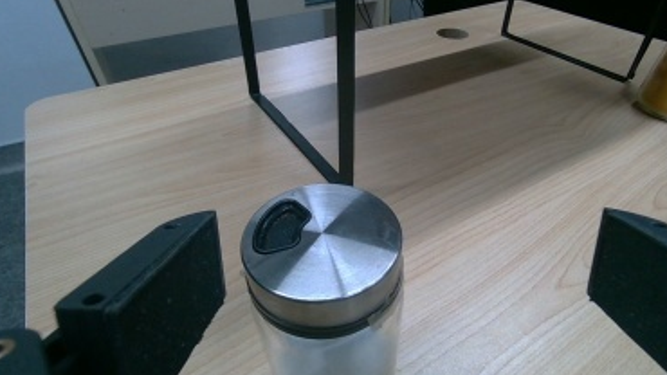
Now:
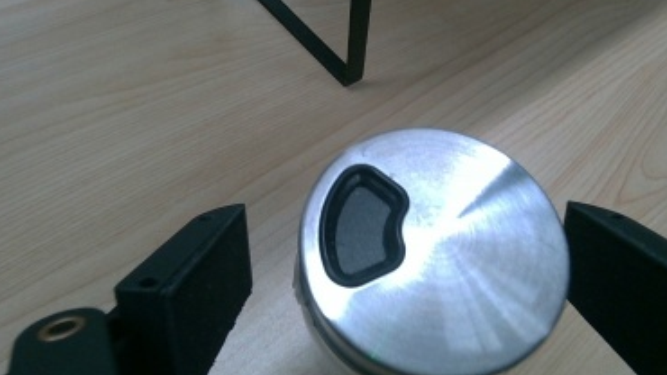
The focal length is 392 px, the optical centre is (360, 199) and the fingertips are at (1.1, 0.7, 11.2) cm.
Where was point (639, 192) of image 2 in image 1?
[579, 278]
